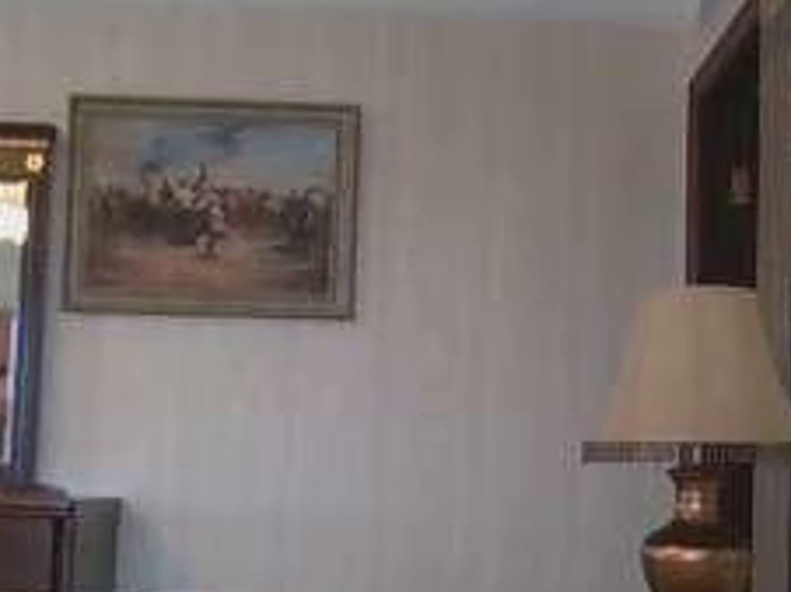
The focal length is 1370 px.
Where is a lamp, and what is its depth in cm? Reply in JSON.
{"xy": [698, 401], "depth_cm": 231.1}
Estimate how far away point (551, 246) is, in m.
3.65
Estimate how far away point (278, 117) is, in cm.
362.2
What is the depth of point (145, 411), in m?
3.55
